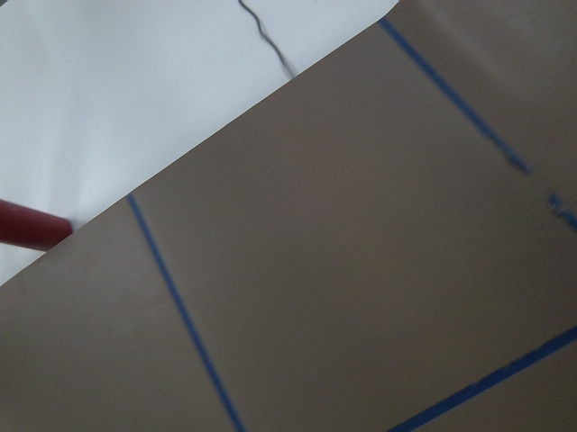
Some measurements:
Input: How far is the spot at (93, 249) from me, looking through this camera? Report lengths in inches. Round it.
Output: 21 inches
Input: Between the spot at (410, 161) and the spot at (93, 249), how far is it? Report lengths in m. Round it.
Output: 0.40 metres
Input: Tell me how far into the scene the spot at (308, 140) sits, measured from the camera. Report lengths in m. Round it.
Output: 0.48 metres
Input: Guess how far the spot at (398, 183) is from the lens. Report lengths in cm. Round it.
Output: 44 centimetres
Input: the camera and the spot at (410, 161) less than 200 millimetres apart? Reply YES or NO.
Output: NO
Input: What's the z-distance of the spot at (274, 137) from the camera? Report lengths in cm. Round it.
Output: 49 centimetres
